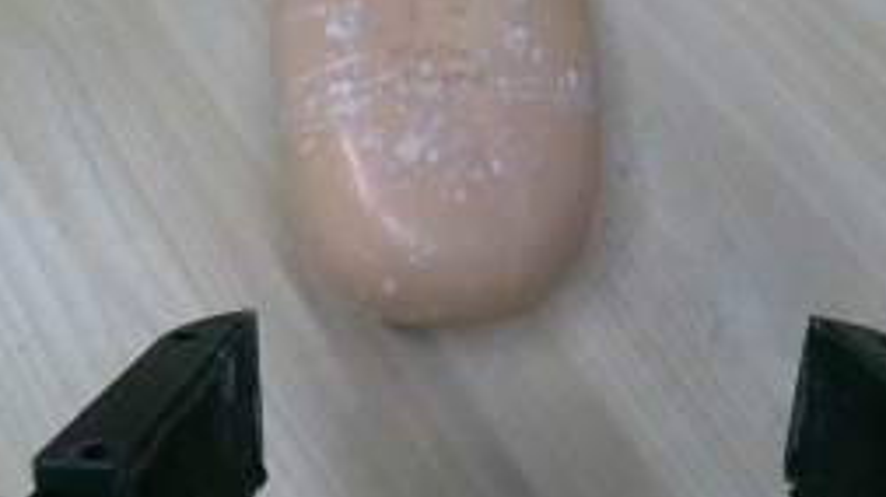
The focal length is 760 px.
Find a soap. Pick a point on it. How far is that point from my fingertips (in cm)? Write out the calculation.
Where the fingertips would meet: at (510, 344), depth ≈ 11.2 cm
Soap: at (435, 92), depth ≈ 12.7 cm
Forward = object depth − fingertip depth = 12.7 − 11.2 = 1.5 cm
Right of the fingertips ≈ -1.1 cm
Down from the fingertips ≈ -4.1 cm
Distance = √(forward² + right² + down²) = √(1.5² + (-1.1)² + (-4.1)²) = 4.5 cm
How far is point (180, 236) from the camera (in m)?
0.151
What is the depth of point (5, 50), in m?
0.159
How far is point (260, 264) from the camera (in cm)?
15.0
